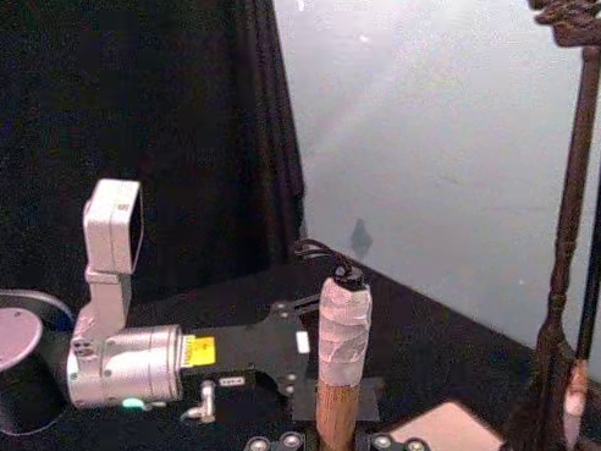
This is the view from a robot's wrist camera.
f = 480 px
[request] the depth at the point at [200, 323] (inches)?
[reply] Approx. 28.0 in.
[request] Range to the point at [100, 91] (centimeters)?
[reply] Approx. 82.4 cm.
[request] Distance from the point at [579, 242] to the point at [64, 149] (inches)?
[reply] Approx. 30.1 in.
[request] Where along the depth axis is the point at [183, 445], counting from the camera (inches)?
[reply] Approx. 17.7 in.
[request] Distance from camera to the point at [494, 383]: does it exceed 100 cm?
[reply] No.
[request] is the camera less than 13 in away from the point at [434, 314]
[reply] No.
